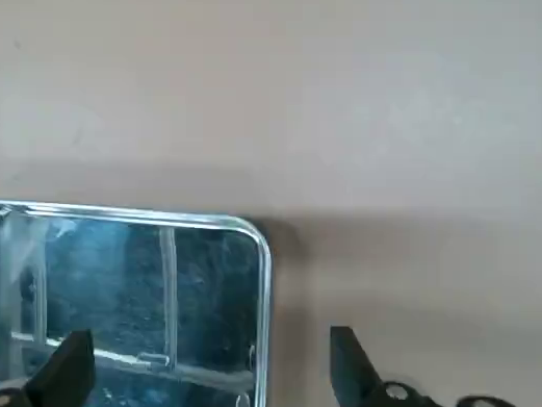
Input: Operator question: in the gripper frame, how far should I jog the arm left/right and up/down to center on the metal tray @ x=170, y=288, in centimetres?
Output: 4.1 to the left, 3.4 down
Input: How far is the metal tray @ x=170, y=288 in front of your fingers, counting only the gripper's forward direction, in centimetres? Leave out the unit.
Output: 13.4
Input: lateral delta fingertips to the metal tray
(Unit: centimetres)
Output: 4.1 to the left
